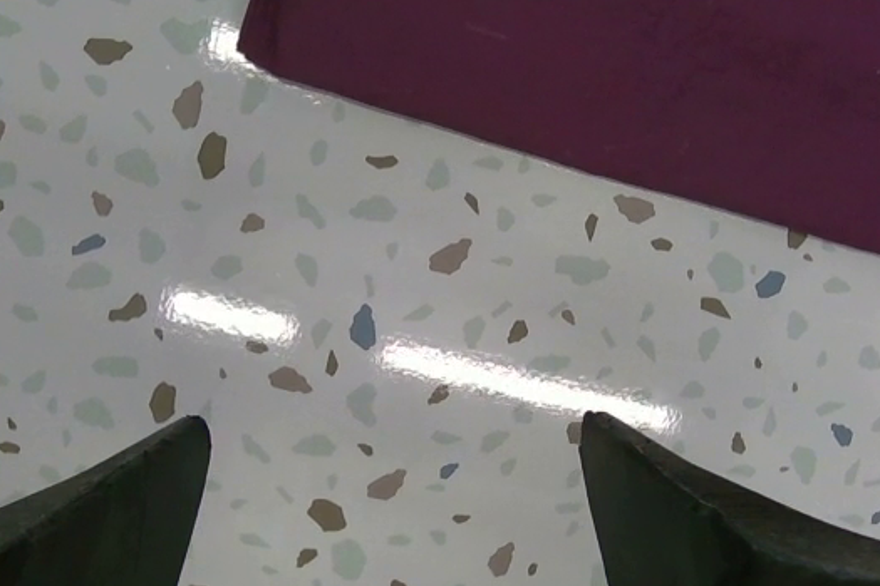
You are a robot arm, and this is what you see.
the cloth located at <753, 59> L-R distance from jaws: 15.4 cm to the right
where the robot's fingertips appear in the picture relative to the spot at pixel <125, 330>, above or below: below
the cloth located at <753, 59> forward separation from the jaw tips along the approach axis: 19.7 cm
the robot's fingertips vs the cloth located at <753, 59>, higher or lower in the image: lower
